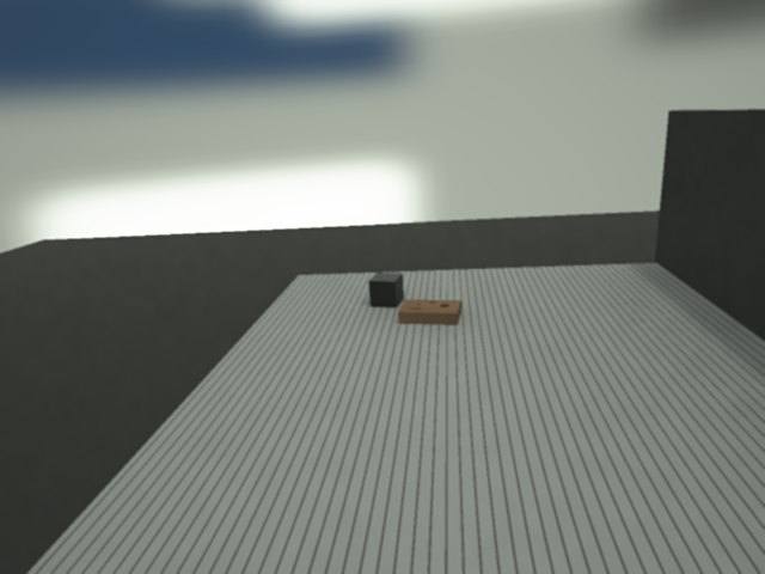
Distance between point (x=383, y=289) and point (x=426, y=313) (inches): 4.3 inches
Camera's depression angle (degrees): 18°
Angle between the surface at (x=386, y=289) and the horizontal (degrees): 90°
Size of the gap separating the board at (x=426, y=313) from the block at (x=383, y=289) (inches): 0.8 inches
